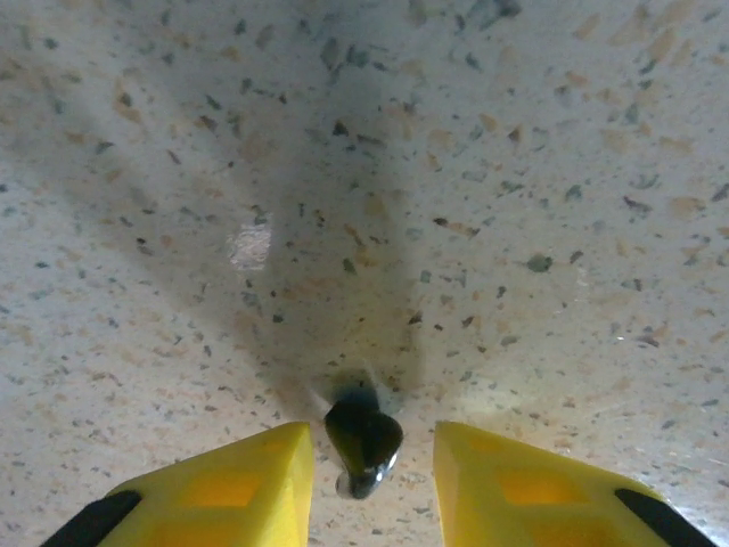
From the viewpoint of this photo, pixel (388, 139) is 6.4 centimeters away.
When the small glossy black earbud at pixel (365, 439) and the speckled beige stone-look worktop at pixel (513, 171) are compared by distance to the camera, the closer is the speckled beige stone-look worktop.
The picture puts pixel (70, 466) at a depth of 12.8 centimeters.
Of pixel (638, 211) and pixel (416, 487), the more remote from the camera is pixel (416, 487).
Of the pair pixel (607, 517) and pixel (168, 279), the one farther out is pixel (168, 279).
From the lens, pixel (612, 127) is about 5.8 centimeters away.
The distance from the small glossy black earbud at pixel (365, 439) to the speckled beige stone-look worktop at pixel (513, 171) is 5.5 centimeters.
